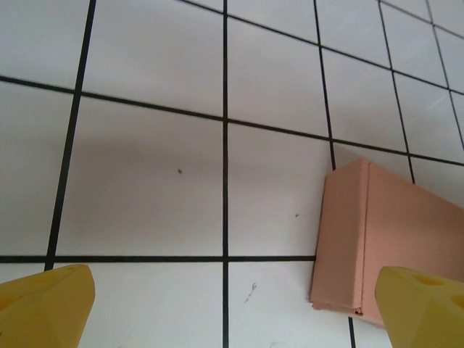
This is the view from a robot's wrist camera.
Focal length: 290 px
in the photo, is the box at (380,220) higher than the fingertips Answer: yes
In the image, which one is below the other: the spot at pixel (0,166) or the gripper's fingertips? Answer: the gripper's fingertips
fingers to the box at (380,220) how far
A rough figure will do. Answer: 0.14 m
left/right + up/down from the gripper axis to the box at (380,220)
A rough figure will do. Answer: right: 0.10 m, then down: 0.04 m
